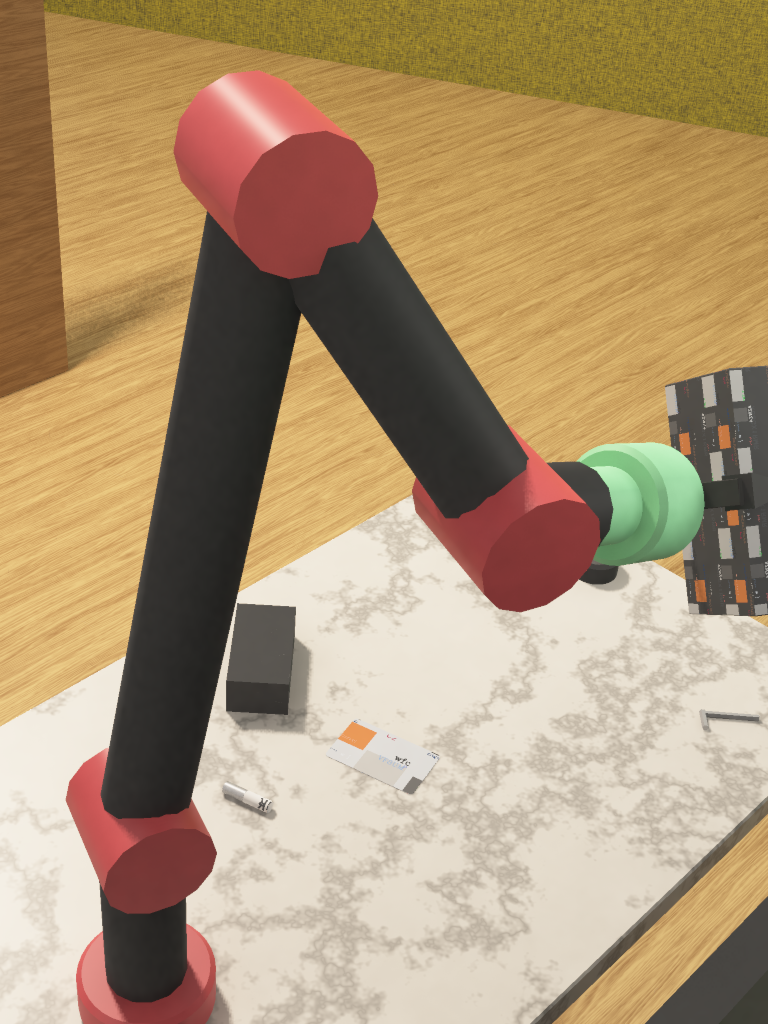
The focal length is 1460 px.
Question: What's the distance to the block @ (261,659) from the camera position? Use feet. Number only.
Answer: 4.3

Question: What's the camera's distance to the battery @ (247,797)? Use feet. Number only.
Answer: 4.0

Question: I want to know how far the box @ (717,447) is from the camera. Use feet. Number only.
Answer: 3.3

Question: Quick one: depth of the surface at (393,77)? Use feet. Number only.
Answer: 15.3

